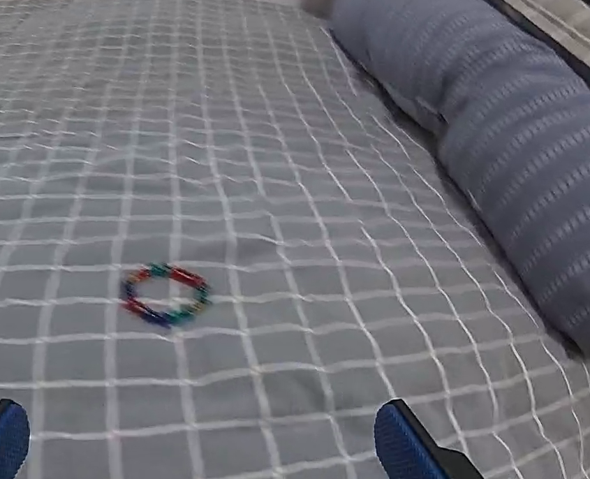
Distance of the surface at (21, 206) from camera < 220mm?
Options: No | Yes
No
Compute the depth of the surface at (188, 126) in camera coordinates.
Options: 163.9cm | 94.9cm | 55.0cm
55.0cm
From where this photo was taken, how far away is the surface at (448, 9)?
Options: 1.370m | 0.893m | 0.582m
0.582m
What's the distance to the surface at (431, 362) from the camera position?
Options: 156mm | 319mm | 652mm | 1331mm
319mm
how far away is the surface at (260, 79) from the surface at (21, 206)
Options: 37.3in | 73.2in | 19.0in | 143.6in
19.0in
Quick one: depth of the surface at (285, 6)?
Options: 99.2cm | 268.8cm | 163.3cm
99.2cm
